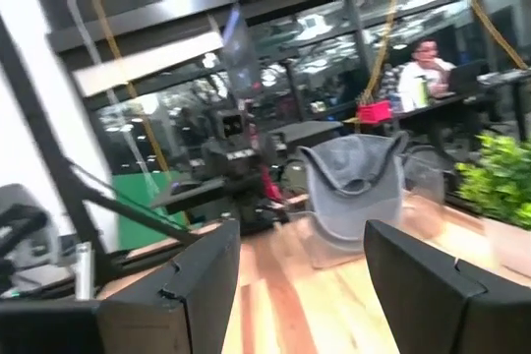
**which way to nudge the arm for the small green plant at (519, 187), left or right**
right

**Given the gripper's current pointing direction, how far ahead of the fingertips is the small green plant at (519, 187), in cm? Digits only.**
20.7

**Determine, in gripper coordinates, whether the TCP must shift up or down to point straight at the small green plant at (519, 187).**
down

